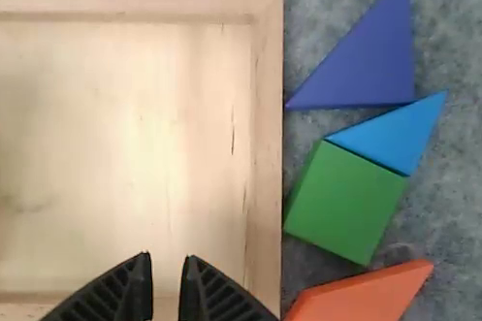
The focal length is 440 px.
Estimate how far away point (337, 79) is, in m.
0.160
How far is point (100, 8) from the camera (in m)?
0.158
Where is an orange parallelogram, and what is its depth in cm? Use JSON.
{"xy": [357, 305], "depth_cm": 16.0}
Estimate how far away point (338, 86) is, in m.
0.160
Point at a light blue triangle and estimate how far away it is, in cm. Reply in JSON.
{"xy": [397, 130], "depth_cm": 16.1}
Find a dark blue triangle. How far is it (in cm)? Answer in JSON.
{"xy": [368, 57], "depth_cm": 16.0}
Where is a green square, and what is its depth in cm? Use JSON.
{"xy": [342, 199], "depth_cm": 15.9}
